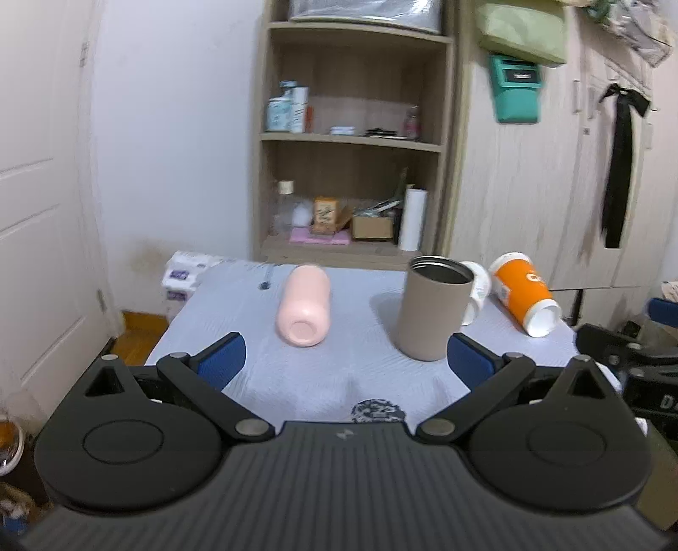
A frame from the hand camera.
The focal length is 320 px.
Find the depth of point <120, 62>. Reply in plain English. The camera is separated from point <120, 62> by 85.7 centimetres.
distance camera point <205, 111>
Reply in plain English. The distance from the camera to point <205, 111> is 99.0 centimetres.
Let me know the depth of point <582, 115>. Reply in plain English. In this image, the depth of point <582, 115> is roughly 62.6 centimetres.
